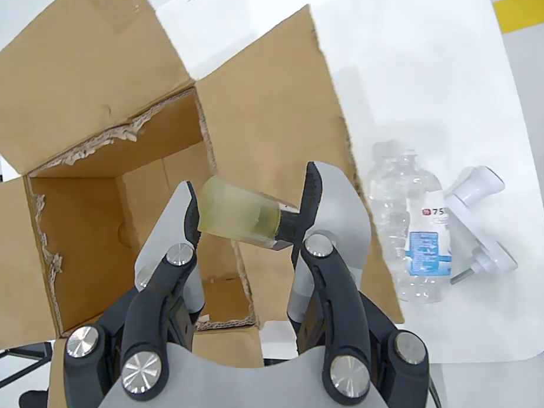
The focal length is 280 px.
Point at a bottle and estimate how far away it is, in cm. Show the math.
Pixel: (405, 196)
Edges: (393, 140), (428, 301)
Size in the image = √((428 − 393)² + (301 − 140)²) = 165 px
True size ≈ 18.4 cm
Depth = focal length × true size ÷ size in the image = 280 × 18.4 ÷ 165 = 31.2 cm
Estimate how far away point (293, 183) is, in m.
0.227
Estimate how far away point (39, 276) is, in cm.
37.7
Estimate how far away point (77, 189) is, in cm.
44.2
